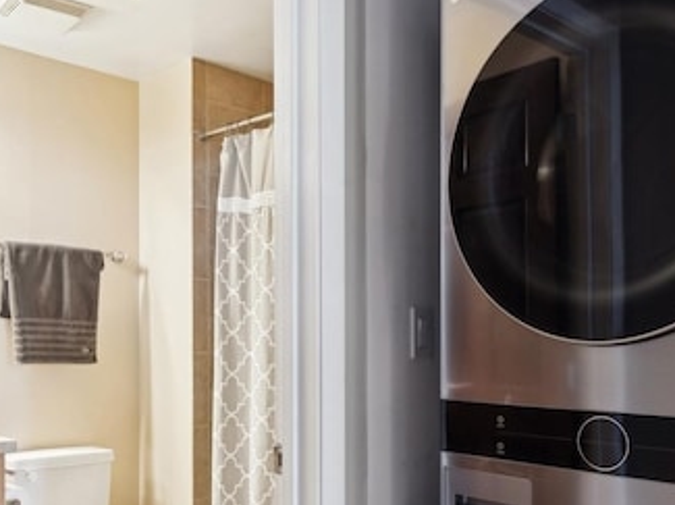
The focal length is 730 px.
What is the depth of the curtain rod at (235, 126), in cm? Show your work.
Edge pixels: (197, 136), (273, 118)
Actual span ≈ 33.5 cm
Apparent span = √((273 - 197)² + (136 - 118)²) = 78 px
Depth = focal length × actual span / apparent span = 730 × 33.5 / 78 = 313.5 cm
